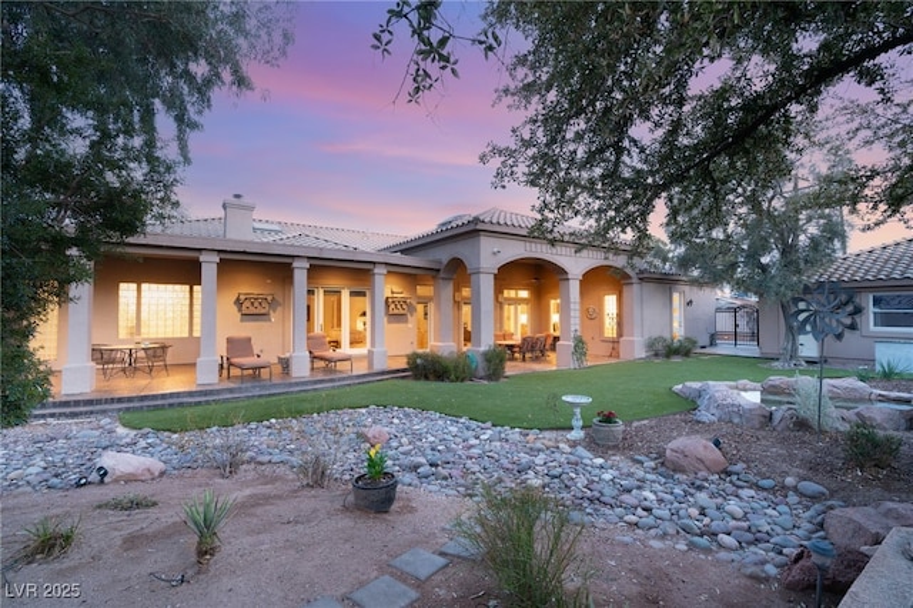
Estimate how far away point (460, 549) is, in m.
3.317
